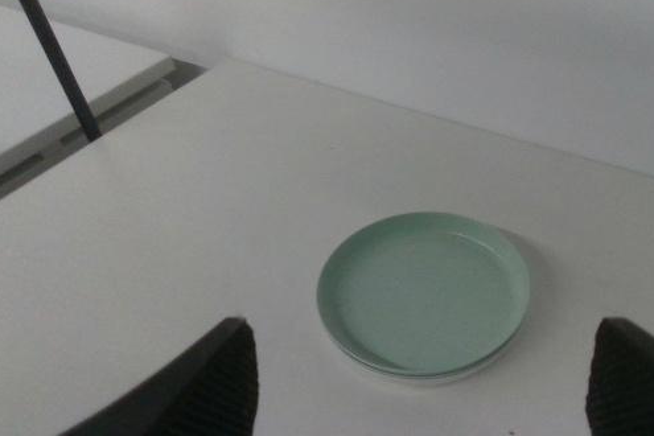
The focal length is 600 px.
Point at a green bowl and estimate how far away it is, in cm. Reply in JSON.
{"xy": [422, 295], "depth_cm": 54.1}
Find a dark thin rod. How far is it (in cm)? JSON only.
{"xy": [52, 52], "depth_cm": 72.0}
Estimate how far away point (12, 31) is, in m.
1.095
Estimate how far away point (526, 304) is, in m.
0.505
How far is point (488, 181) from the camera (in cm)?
65.1
